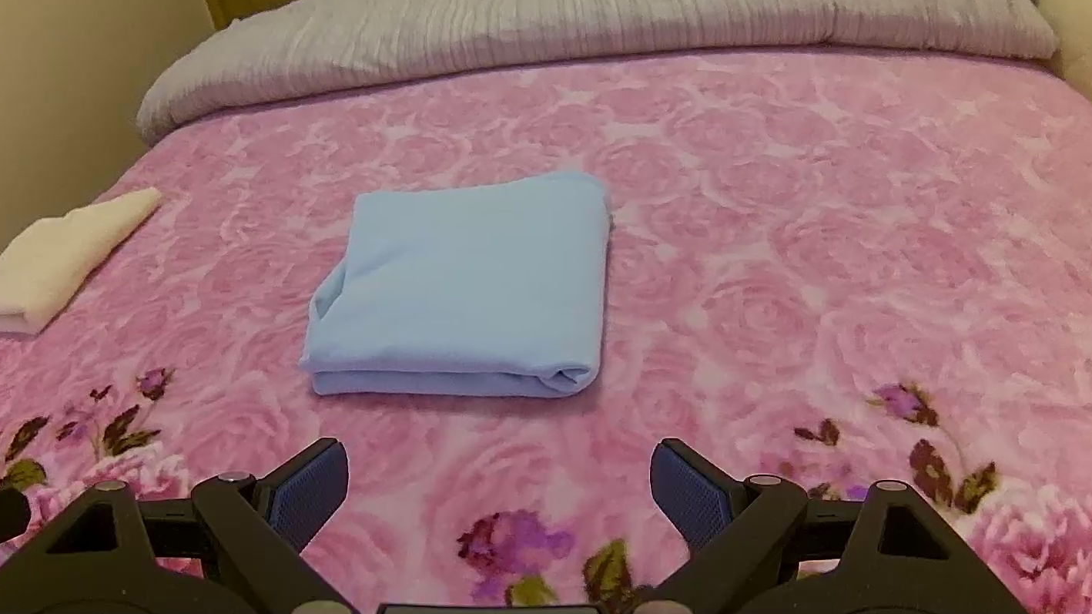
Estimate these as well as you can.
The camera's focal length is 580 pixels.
Operator: narrower than 21 inches, the light blue garment seen at (465, 289)? Reply YES or NO.
Robot: YES
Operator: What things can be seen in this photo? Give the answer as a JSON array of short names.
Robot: ["folded light blue cloth", "folded cream cloth", "pink floral bedspread", "rolled-up pale bedding", "wall", "black gripper jaws"]
Operator: What depth would a depth sensor at the camera report for the light blue garment seen at (465, 289), in inches? Number only.
Robot: 16.6
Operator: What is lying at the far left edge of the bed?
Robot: It is a folded cream-coloured cloth.
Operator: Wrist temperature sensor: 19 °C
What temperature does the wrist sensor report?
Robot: 19 °C
Operator: Pick the nearer of the folded white towel seen at (57, 262) and the pink floral bedspread seen at (808, 227).
Robot: pink floral bedspread
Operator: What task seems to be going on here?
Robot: Folding laundry on a bed
